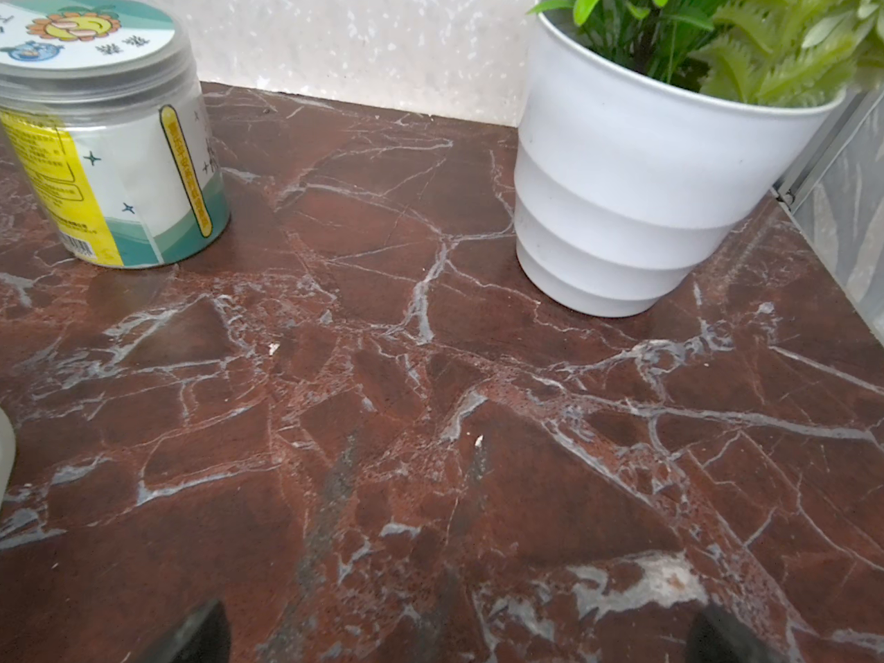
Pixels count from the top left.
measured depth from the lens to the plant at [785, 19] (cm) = 16
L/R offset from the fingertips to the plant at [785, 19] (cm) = 11 to the right
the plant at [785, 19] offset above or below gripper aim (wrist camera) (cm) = 11 up
